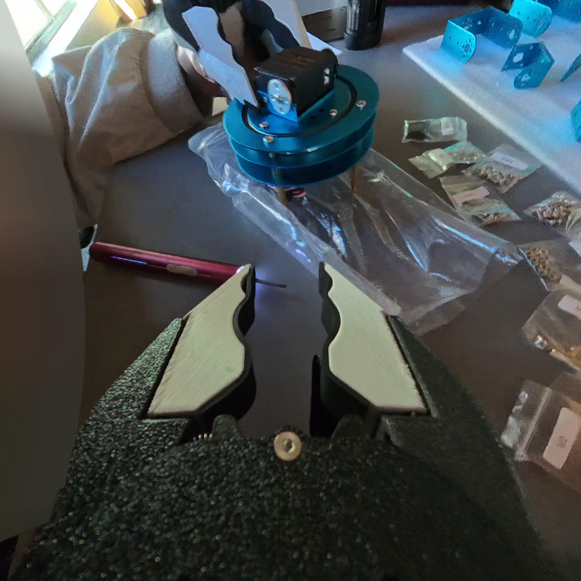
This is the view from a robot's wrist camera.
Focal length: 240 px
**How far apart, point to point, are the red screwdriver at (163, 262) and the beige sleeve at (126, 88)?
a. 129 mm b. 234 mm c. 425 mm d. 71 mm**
b.

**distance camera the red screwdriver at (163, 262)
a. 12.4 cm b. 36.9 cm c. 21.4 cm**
c.

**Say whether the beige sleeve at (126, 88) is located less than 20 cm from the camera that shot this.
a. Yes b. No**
b.

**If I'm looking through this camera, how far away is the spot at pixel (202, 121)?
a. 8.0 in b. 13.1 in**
b.

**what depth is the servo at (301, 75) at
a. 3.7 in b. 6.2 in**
b.

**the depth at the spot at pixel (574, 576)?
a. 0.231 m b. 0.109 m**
b.

